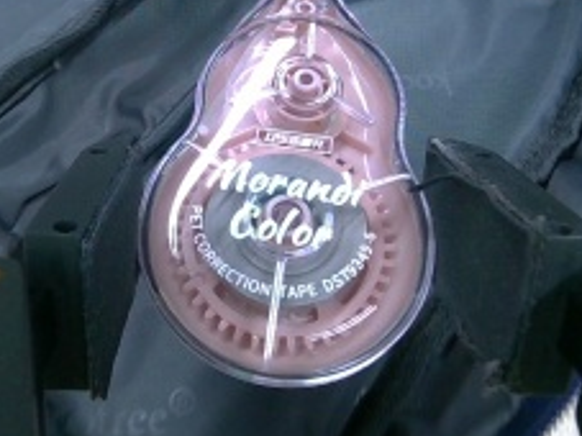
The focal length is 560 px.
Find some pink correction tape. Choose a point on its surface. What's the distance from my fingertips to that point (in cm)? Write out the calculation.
Where the fingertips would meet: pixel (286, 183), depth ≈ 11.2 cm
Pink correction tape: pixel (285, 257), depth ≈ 8.5 cm
Forward = object depth - fingertip depth = 8.5 - 11.2 = -2.7 cm
Right of the fingertips ≈ -0.3 cm
Down from the fingertips ≈ 1.0 cm
Distance = √(forward² + right² + down²) = √((-2.7)² + (-0.3)² + 1.0²) = 2.9 cm
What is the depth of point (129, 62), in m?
0.163
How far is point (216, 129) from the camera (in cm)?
9.5
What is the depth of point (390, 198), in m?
0.090
